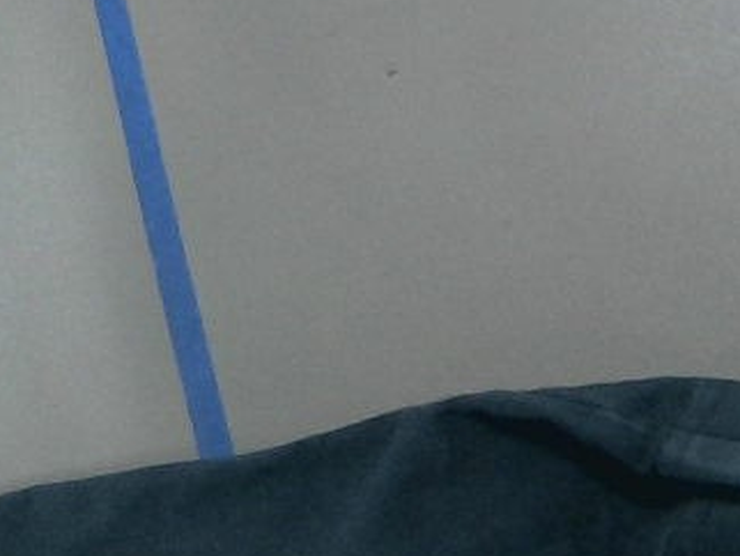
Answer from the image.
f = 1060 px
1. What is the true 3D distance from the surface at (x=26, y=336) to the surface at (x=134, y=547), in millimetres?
I get 70 mm.
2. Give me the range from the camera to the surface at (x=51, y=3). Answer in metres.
It's roughly 0.311 m from the lens.
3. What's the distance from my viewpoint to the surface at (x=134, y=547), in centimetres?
About 26.2 cm.
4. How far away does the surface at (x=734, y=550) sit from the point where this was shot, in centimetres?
Approximately 21.0 cm.
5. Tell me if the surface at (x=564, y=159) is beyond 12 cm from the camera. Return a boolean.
true
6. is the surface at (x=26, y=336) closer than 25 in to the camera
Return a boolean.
true
